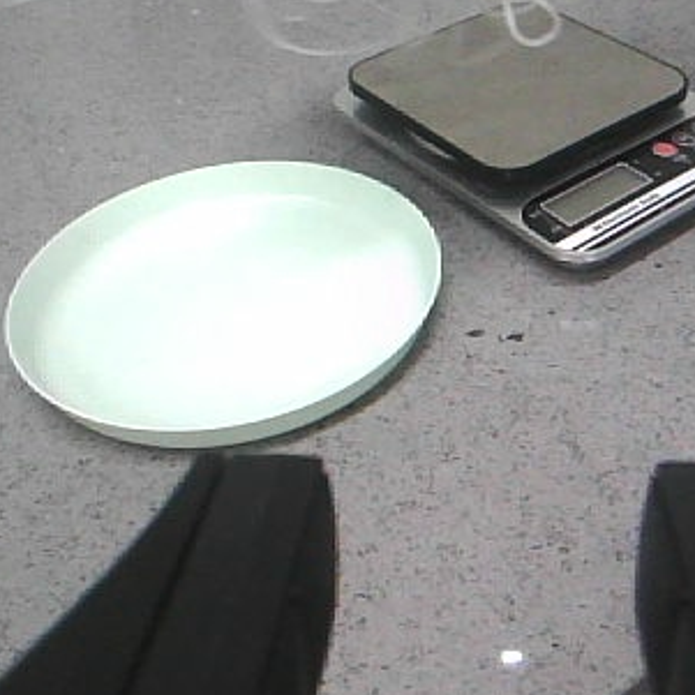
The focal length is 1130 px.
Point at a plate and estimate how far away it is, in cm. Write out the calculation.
Location: (232, 299)
Edge pixels: (9, 352), (440, 257)
Span in the image = √((440 − 9)² + (352 − 257)²) = 441 px
True span ≈ 17.9 cm
Depth = focal length × true span ÷ span in the image = 1130 × 17.9 ÷ 441 = 45.9 cm
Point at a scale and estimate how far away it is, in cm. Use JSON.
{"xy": [659, 169], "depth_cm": 54.1}
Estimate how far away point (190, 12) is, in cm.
75.5
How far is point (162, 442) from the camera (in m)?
0.425
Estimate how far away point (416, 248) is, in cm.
50.9
